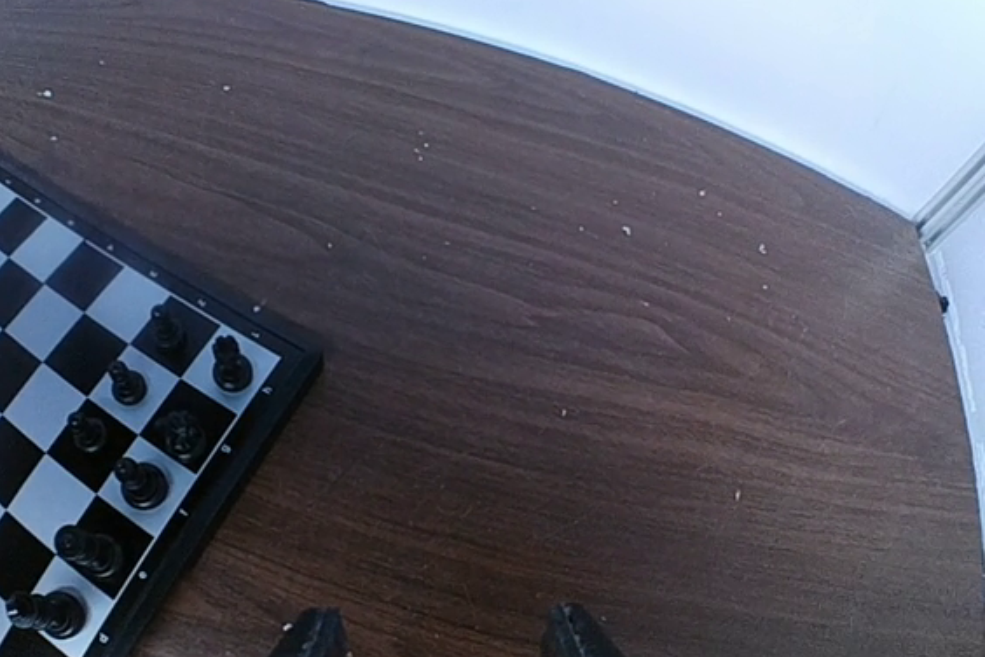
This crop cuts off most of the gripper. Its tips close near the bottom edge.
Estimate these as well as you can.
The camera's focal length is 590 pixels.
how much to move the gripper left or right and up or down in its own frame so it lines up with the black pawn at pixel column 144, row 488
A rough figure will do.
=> It's 12 cm left and 6 cm down in the gripper's frame.
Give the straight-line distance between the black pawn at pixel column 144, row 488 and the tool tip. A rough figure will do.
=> 16 cm.
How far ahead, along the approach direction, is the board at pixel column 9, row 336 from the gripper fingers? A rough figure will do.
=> 15 cm in the pointing direction.
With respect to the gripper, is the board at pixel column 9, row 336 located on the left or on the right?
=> Left, judging by the image.
